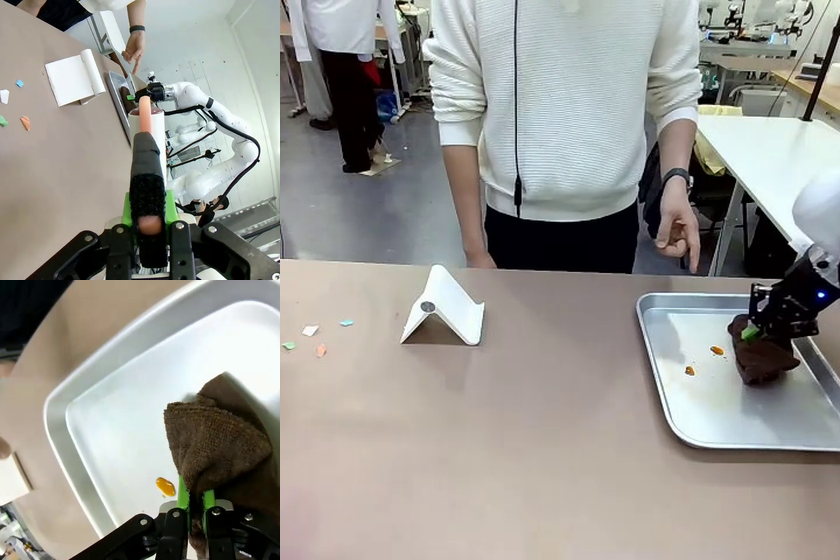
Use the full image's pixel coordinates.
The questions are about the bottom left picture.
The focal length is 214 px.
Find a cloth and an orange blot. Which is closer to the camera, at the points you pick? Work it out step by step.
Cloth: pixel (220, 445), depth: about 11.5 cm
Orange blot: pixel (166, 485), depth: about 19.9 cm
Compare the depths: 11.5 < 19.9
Closer: cloth
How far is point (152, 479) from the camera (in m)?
0.21
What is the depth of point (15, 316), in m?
0.31
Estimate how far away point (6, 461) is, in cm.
43.6
